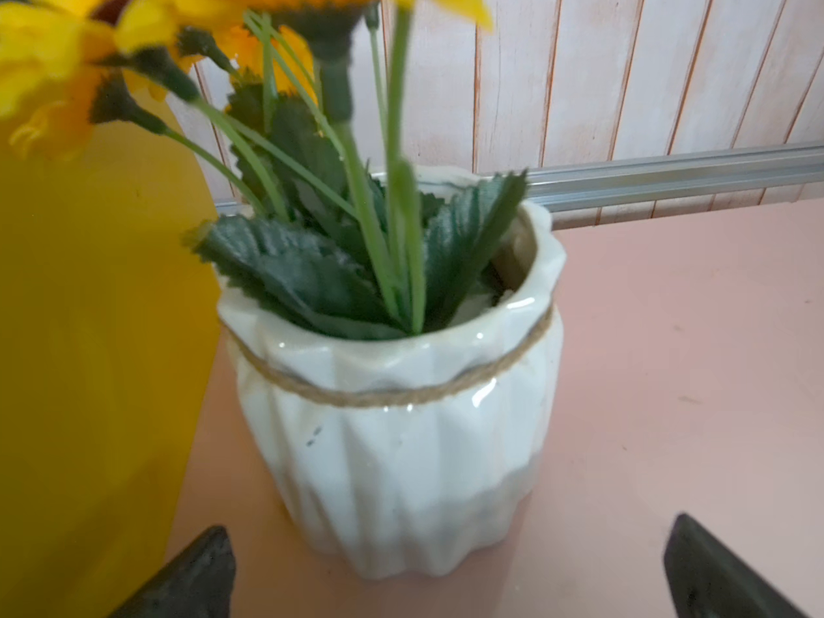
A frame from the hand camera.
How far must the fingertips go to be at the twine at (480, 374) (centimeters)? 3.7 centimeters.
